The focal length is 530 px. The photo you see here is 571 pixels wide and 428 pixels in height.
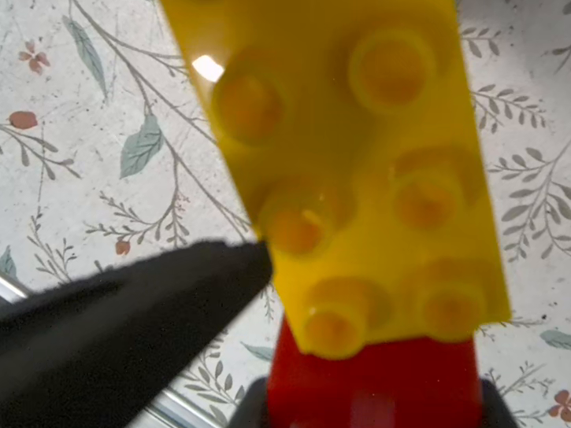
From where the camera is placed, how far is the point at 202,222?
229 millimetres

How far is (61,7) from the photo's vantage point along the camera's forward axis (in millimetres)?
189

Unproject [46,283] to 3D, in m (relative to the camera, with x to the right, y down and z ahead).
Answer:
(-0.102, 0.025, 0.264)

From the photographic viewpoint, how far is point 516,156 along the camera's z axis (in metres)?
0.185

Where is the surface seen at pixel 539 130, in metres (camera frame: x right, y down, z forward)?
(0.091, -0.027, 0.178)

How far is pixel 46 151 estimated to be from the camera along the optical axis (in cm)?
22.4

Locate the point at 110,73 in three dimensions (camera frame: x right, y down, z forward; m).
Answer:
(-0.062, -0.049, 0.199)

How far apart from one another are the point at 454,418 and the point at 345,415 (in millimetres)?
17

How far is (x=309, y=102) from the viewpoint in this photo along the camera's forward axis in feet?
0.202

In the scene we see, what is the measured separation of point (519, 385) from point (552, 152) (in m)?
0.117

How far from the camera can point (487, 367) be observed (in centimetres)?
24.6

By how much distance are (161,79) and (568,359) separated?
20.5 centimetres

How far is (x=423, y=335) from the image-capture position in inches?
3.42

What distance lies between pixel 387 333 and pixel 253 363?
0.197 m

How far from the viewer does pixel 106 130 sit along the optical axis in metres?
0.213

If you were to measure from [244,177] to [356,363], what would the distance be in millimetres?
35

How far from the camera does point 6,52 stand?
0.202 metres

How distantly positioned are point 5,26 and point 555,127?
197mm
